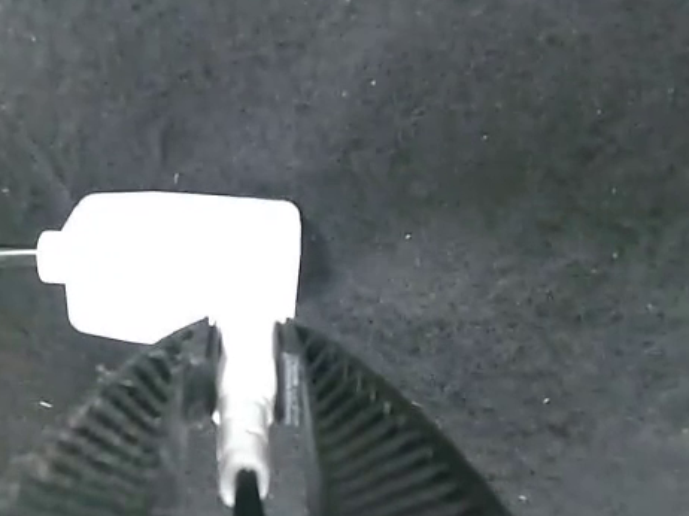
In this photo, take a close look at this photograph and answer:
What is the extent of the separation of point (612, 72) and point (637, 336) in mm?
68

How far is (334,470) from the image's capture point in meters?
0.09

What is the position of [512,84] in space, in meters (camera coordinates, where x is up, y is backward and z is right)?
(0.034, -0.137, 0.033)

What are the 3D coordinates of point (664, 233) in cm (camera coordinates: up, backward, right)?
(0.5, -15.6, 7.0)

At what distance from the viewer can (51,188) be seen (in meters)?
0.15

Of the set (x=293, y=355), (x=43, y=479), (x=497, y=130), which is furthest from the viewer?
(x=497, y=130)

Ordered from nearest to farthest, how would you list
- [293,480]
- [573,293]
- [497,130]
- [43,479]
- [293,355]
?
[43,479], [293,355], [497,130], [573,293], [293,480]

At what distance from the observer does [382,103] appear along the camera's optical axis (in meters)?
0.14

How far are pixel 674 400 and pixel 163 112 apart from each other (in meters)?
0.15

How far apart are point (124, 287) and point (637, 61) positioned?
0.367 feet

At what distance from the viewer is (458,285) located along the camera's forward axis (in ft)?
0.53

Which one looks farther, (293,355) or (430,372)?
(430,372)

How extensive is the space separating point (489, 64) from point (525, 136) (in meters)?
0.02

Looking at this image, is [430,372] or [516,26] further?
[430,372]

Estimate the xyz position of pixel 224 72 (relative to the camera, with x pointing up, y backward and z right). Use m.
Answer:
(0.037, -0.133, -0.024)

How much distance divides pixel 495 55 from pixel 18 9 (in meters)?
0.09

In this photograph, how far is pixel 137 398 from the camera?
10.4 centimetres

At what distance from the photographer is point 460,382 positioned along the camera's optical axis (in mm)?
179

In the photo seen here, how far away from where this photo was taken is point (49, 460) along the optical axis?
9.0 centimetres

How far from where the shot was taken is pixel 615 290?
16.4cm

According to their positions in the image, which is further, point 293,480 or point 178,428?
point 293,480

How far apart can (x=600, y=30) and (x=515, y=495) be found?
131 millimetres

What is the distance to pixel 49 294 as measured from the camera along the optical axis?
0.16m
